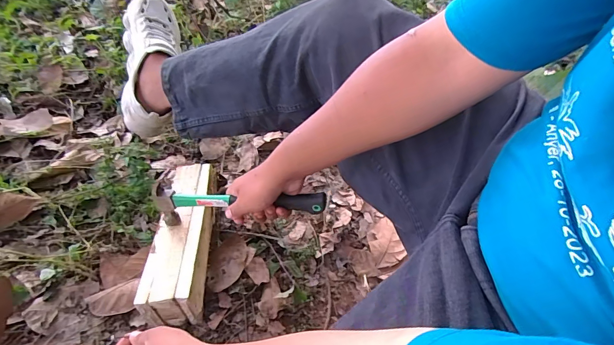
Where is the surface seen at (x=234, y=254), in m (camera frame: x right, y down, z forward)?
(-0.126, 0.141, 0.629)

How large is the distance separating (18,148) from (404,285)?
0.848 metres

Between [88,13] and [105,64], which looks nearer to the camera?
[105,64]

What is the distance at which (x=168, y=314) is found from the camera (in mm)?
533

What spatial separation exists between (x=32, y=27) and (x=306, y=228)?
48.12 inches

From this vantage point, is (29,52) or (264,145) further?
(29,52)

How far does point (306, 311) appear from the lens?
0.600 m

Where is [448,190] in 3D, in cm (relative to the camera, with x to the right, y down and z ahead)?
(16.0, 2.1, 41.3)

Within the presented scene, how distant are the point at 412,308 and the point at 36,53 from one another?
1.265m

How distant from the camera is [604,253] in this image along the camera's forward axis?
0.202m

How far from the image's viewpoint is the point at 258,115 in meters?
0.591

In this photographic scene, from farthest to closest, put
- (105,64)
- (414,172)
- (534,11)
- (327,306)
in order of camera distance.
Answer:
1. (105,64)
2. (327,306)
3. (414,172)
4. (534,11)

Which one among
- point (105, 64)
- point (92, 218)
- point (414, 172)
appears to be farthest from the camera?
point (105, 64)

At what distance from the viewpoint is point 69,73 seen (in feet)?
3.168

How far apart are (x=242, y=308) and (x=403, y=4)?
4.279 feet

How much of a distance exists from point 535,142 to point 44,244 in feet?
2.389

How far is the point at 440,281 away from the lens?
1.027 ft

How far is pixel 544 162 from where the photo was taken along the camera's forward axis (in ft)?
0.864

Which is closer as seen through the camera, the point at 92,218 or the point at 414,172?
the point at 414,172

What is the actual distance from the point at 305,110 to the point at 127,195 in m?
0.405

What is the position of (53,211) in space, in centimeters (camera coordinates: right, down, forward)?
(-46.1, 7.0, 66.2)

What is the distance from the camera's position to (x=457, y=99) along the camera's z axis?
34.2 centimetres

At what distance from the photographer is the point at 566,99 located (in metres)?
0.243
